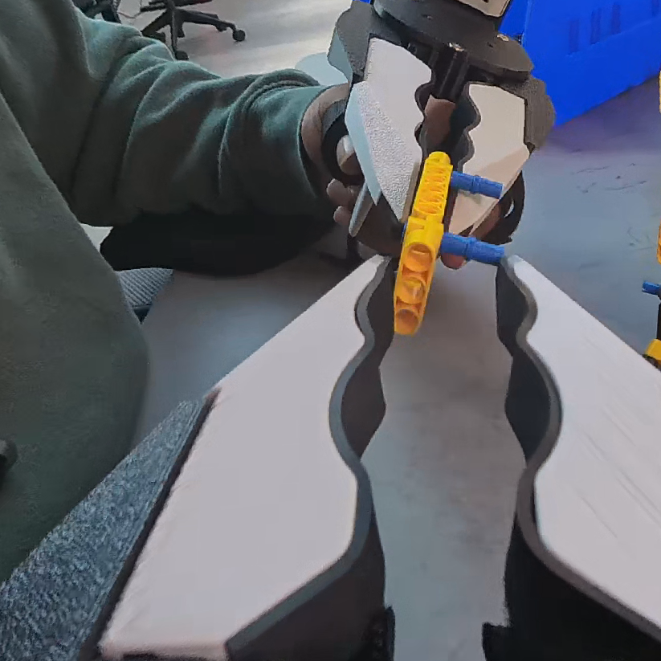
Comparing how far pixel [455, 250] and pixel [426, 604] are from the camera, the nearer is pixel [455, 250].
Comparing how far pixel [97, 360] and pixel [341, 455] are from the camera, the nearer is pixel [341, 455].
Comparing how far pixel [324, 639] and pixel [156, 202] are from the camera, the nearer is pixel [324, 639].
